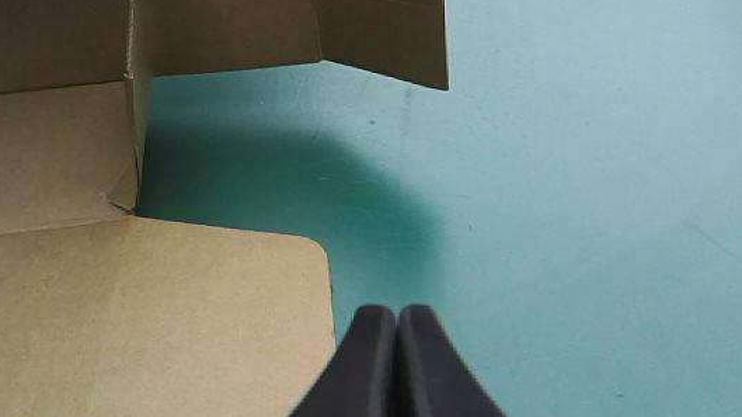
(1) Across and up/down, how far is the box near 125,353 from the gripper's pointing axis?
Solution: 11.2 cm left; 10.2 cm down
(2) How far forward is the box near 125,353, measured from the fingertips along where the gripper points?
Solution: 14.5 cm
